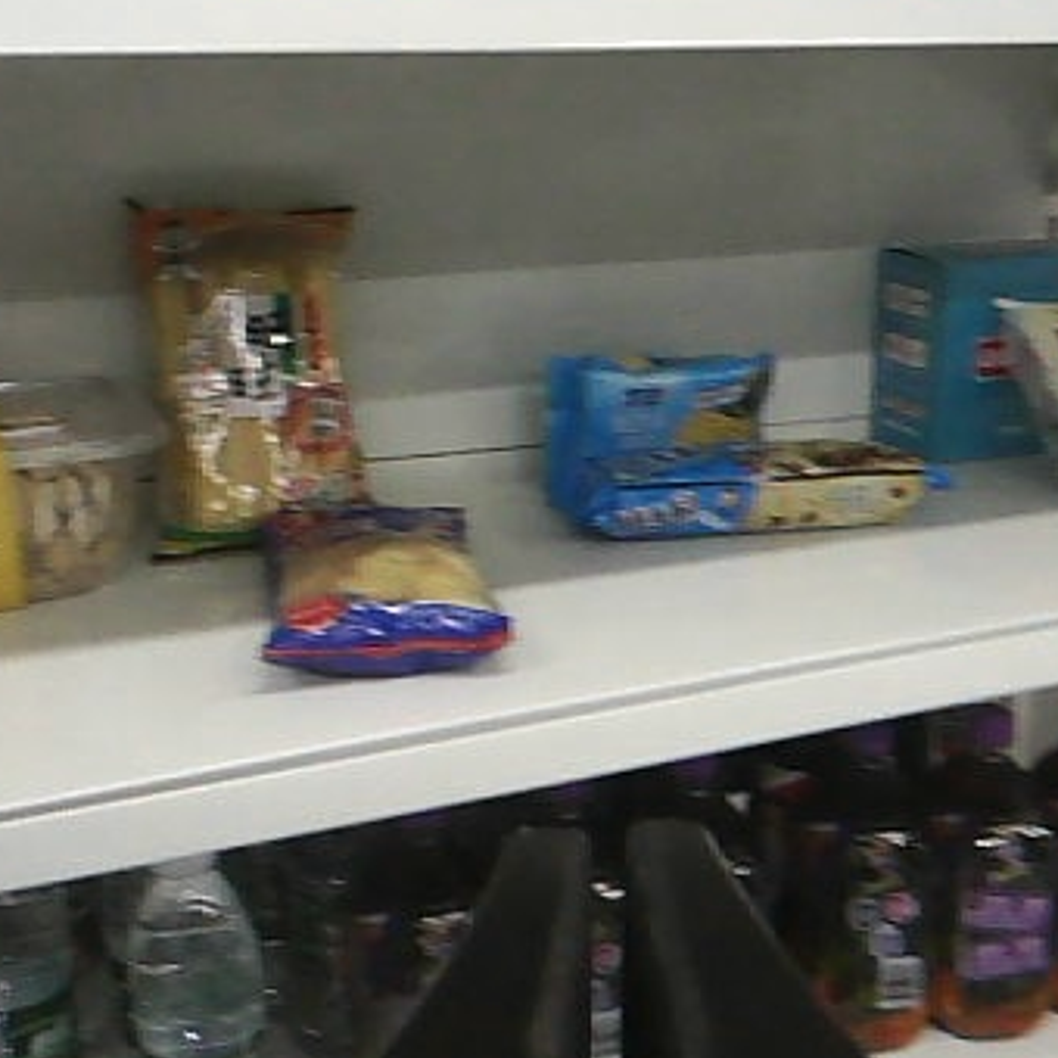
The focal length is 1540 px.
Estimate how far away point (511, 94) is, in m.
0.976
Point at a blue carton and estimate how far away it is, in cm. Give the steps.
Position in the image: (950, 402)
Endpoints: (987, 244), (987, 458)
Span in the image = 458 - 244 = 214 px
Physical span ~ 15.2 cm
Depth = focal length * physical span / span in the image = 1540 * 15.2 / 214 = 109.4 cm
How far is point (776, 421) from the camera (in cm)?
113.2
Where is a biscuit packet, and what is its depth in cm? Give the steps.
Position in the image: (238, 281)
Endpoints: (241, 212), (262, 522)
Span in the image = sqrt((262 - 241)**2 + (522 - 212)**2) = 311 px
Physical span ~ 18.2 cm
Depth = focal length * physical span / span in the image = 1540 * 18.2 / 311 = 90.1 cm
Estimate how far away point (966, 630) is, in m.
0.811
